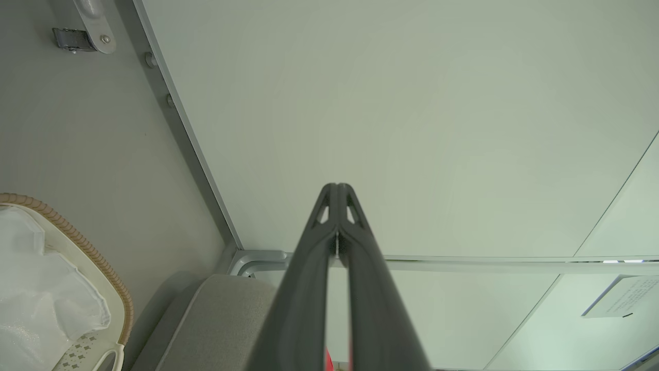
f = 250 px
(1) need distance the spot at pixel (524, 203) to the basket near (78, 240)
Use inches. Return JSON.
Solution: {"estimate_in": 35.8}
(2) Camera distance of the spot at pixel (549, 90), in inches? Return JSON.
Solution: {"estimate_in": 19.4}
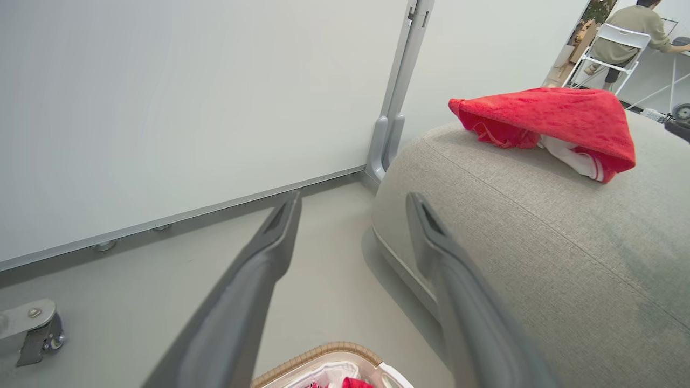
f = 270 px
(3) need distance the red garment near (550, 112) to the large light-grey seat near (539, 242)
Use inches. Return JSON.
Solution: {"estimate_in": 6.7}
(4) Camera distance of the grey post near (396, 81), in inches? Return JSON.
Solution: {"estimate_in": 27.6}
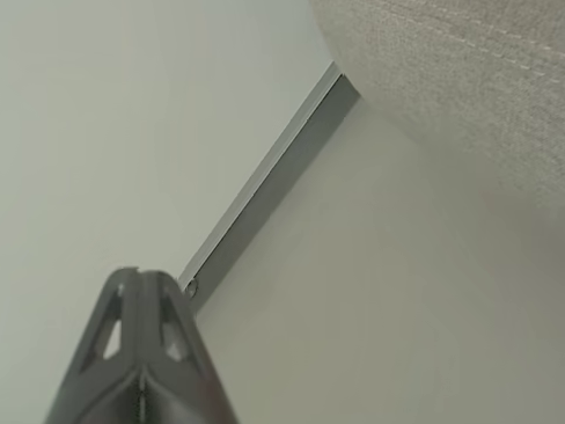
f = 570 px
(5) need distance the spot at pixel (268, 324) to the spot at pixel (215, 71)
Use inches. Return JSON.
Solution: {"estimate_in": 12.6}
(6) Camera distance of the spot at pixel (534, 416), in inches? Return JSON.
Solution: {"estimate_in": 19.5}
